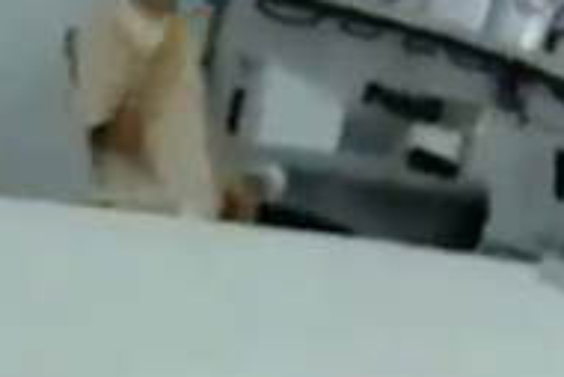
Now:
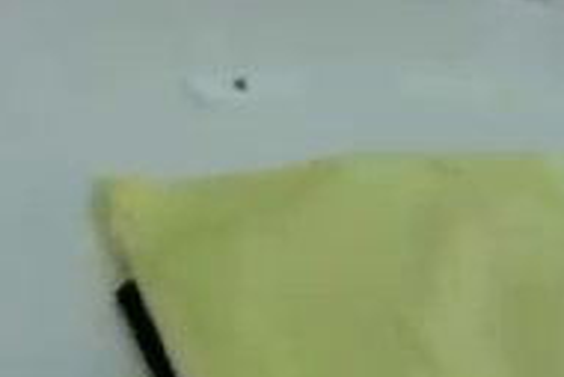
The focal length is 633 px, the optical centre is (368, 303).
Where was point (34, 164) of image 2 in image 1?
out of view
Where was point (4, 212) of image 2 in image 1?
out of view
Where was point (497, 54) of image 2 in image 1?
out of view
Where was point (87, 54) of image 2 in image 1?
out of view
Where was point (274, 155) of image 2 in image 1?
out of view
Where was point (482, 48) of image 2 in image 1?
out of view
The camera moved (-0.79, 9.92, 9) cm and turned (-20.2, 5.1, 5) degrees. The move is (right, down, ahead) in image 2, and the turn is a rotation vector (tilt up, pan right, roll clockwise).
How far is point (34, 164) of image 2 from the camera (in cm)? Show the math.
Match in image 1: out of view, so can't triangulate
Estimated depth ≈ 26.7 cm
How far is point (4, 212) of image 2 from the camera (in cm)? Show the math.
Match in image 1: out of view, so can't triangulate
Estimated depth ≈ 23.5 cm
